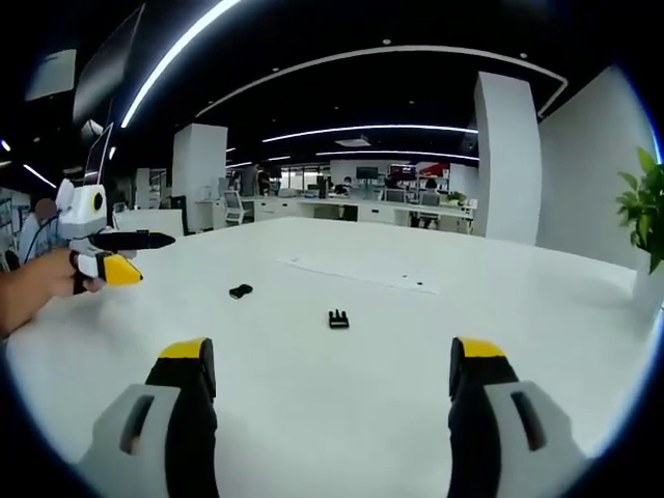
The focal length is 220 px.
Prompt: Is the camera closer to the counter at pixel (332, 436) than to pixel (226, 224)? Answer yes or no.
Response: yes

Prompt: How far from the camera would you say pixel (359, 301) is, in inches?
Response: 10.4

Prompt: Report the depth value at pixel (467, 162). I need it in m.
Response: 4.175

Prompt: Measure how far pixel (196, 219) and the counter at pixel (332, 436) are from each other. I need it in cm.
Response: 488.6

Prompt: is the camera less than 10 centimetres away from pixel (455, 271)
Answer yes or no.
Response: no

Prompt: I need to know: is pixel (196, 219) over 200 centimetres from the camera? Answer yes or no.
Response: yes

